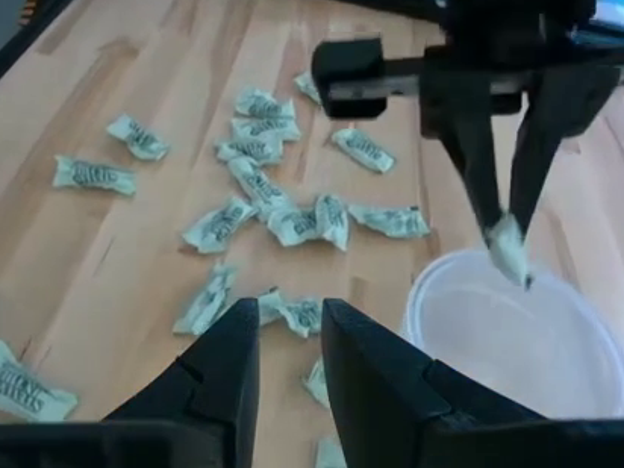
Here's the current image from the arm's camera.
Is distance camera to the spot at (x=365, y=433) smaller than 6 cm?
No.
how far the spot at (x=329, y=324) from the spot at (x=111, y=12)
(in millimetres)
512 mm.
